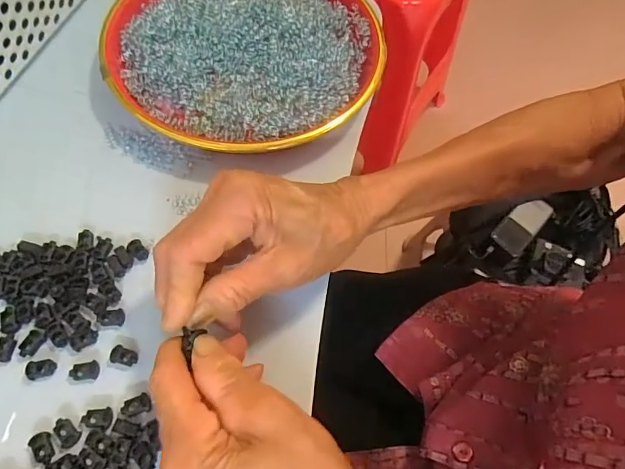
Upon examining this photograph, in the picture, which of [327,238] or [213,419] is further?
[327,238]

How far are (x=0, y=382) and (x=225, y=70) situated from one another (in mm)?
261

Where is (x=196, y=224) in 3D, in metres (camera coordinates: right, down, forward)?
(-0.057, -0.005, 0.222)

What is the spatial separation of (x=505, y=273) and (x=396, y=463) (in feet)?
1.617

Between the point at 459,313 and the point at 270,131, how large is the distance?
23.4 centimetres

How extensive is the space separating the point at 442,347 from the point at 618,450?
187 mm

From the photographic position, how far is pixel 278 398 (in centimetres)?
19.7

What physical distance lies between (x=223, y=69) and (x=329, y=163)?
0.114m

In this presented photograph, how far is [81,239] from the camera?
28.8 centimetres

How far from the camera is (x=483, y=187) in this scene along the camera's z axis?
0.988 feet

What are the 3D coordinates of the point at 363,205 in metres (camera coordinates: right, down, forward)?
(0.028, -0.017, 0.254)

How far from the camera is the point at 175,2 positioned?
1.157 ft

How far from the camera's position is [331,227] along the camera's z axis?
23.6cm

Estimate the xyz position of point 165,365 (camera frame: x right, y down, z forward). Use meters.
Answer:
(-0.071, 0.063, 0.216)

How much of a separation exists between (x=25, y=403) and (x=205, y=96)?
0.768ft

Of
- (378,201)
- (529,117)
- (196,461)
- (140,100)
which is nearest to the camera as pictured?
(196,461)

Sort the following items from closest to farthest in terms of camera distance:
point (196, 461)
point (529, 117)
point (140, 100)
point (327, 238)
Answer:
1. point (196, 461)
2. point (327, 238)
3. point (529, 117)
4. point (140, 100)

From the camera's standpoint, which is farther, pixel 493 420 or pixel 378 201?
pixel 493 420

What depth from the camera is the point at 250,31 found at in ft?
1.174

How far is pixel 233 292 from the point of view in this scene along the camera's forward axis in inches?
8.98

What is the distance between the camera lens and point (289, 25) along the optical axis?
35.6 centimetres

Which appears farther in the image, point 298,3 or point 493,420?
point 298,3

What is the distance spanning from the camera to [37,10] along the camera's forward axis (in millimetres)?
338
